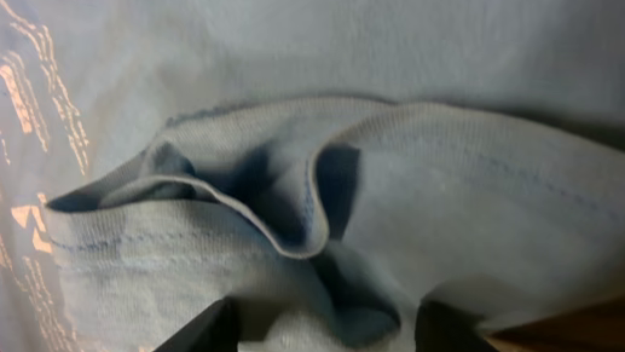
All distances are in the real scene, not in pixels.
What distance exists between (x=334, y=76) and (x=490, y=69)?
1.48 inches

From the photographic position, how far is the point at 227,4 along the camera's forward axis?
11.5cm

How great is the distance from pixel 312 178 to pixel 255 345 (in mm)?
48

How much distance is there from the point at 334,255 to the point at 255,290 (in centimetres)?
2.3

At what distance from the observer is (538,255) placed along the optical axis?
77mm

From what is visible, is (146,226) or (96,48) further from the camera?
(96,48)

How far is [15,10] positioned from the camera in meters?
0.206

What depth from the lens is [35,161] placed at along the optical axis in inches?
9.84

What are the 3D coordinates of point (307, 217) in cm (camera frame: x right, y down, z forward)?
(-0.1, 1.1, 10.5)

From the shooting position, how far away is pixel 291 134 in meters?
0.103

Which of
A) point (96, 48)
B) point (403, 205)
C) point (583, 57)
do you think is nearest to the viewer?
point (583, 57)

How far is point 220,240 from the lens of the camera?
101 millimetres

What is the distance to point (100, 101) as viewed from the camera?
177 millimetres

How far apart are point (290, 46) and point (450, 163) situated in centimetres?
5.3

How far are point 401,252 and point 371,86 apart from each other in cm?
4.1

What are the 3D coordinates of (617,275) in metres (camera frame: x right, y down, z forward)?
(0.056, 0.018, 0.070)

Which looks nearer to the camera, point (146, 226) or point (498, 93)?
point (498, 93)

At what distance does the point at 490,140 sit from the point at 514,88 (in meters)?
0.012

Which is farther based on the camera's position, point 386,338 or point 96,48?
point 96,48

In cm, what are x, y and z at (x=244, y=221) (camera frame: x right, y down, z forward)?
(-1.8, 1.2, 10.5)

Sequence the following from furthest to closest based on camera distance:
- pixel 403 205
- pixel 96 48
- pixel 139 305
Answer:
pixel 96 48 > pixel 139 305 > pixel 403 205

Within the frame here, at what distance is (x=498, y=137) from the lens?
7.3cm

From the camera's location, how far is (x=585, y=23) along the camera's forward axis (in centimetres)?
6.5
